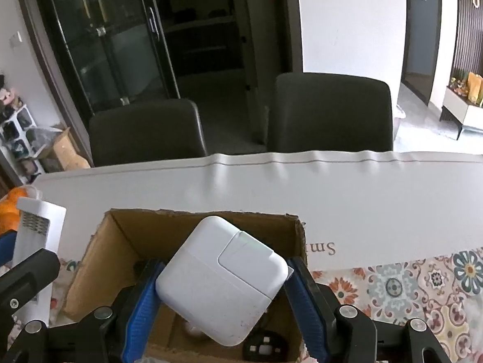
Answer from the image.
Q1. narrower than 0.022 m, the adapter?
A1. no

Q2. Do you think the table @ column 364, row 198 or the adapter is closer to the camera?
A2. adapter

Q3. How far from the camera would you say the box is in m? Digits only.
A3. 0.168

